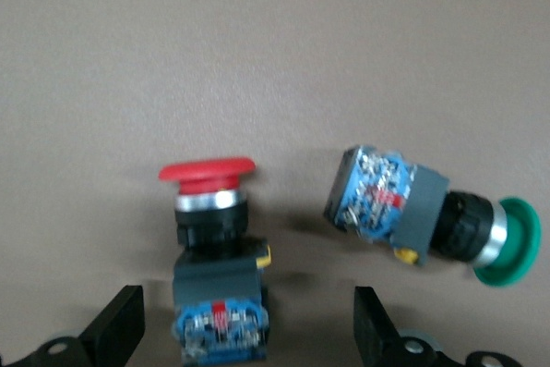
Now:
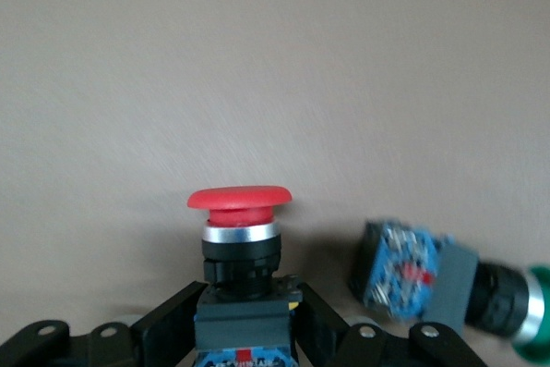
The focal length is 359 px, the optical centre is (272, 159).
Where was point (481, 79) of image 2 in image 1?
[469, 13]
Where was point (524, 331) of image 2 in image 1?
[486, 253]
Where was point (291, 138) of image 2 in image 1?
[273, 65]
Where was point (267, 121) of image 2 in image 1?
[250, 48]
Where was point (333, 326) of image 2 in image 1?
on the gripper
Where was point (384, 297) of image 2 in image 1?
[354, 217]
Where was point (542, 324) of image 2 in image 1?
[503, 248]
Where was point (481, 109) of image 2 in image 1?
[467, 44]
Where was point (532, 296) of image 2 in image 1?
[497, 221]
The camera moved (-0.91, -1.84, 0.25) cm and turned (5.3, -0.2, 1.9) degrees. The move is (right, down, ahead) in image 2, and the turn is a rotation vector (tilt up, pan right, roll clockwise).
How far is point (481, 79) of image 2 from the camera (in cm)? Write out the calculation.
Match in image 1: (469, 13)
Lens distortion: small
Corrected for the turn = (469, 13) rotated by (-5.3, 0.2, -1.9) degrees = (460, 44)
Shift in y = 44 - 79 = -35 px
Pixels from centre = 44 - 159 = -115 px
Depth = (focal length * move down - pixels from centre * move ahead) / shift = (359 * (-1.84) - (-115) * 0.25) / (-35) = (-660.56 - (-28.75)) / (-35) = -631.81 / (-35) = 18.1 cm
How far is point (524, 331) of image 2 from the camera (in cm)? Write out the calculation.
Match in image 1: (486, 253)
Lens distortion: small
Corrected for the turn = (486, 253) rotated by (-5.3, 0.2, -1.9) degrees = (497, 282)
Shift in y = 282 - 331 = -49 px
Pixels from centre = 282 - 159 = 123 px
Depth = (focal length * move down - pixels from centre * move ahead) / shift = (359 * (-1.84) - 123 * 0.25) / (-49) = (-660.56 - 30.75) / (-49) = -691.31 / (-49) = 14.1 cm
